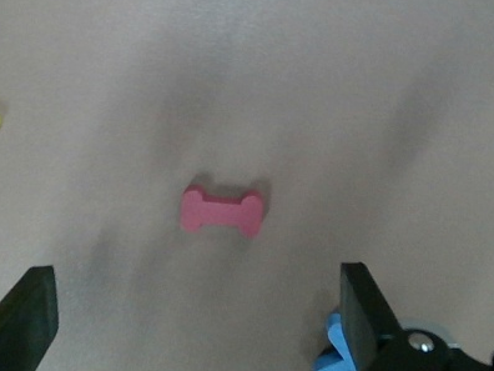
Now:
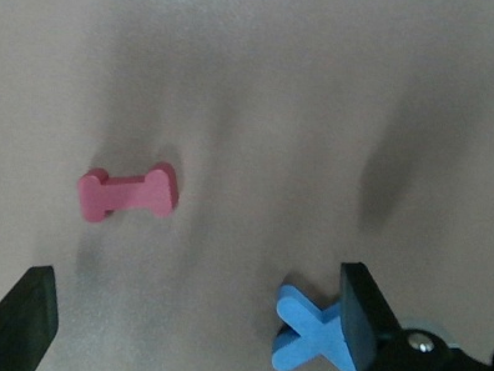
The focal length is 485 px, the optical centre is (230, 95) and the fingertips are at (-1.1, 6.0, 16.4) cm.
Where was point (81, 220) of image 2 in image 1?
[177, 228]
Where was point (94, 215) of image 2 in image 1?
[191, 225]
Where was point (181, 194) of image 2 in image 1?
[266, 218]
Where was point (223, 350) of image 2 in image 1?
[270, 361]
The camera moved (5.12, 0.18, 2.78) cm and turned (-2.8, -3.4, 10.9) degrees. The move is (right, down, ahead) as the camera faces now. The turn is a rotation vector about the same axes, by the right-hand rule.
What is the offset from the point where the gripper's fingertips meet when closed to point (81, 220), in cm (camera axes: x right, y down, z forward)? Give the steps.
Match in image 1: (177, 228)
Lens distortion: small
With the camera's turn undone = (177, 228) rotated by (2.8, 3.4, -10.9) degrees = (230, 207)
Disparity in x = 230 − 81 = 149 px
Pixels from centre = 230 − 230 = 0 px
Depth = (focal length × move right − pixels from centre × move ahead) ÷ disparity = (485 × 5.12 − 0 × 2.78) ÷ 149 = (2483.2 − 0) ÷ 149 = 2483.2 ÷ 149 = 16.7 cm
Right of the camera = (x − centre x) × depth ÷ focal length = (81 − 230) × 16.7 ÷ 485 = -5.1 cm
Down from the camera = (y − centre y) × depth ÷ focal length = (220 − 95) × 16.7 ÷ 485 = 4.3 cm
Offset = (right, down, depth) − fingertips = (-5.1, 4.3, 16.7) − (-1.1, 6.0, 16.4) = (-4.0, -1.7, 0.3) cm
Between the fingers? maybe
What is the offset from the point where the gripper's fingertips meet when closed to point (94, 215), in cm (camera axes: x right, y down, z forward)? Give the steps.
Match in image 1: (191, 225)
Lens distortion: small
With the camera's turn undone = (191, 225) rotated by (2.8, 3.4, -10.9) degrees = (243, 202)
Disparity in x = 243 − 94 = 149 px
Pixels from centre = 243 − 230 = 13 px
Depth = (focal length × move right − pixels from centre × move ahead) ÷ disparity = (485 × 5.12 − 13 × 2.78) ÷ 149 = (2483.2 − 36.14) ÷ 149 = 2447.06 ÷ 149 = 16.4 cm
Right of the camera = (x − centre x) × depth ÷ focal length = (94 − 230) × 16.4 ÷ 485 = -4.6 cm
Down from the camera = (y − centre y) × depth ÷ focal length = (215 − 95) × 16.4 ÷ 485 = 4.1 cm
Offset = (right, down, depth) − fingertips = (-4.6, 4.1, 16.4) − (-1.1, 6.0, 16.4) = (-3.5, -1.9, 0.0) cm
Between the fingers? no
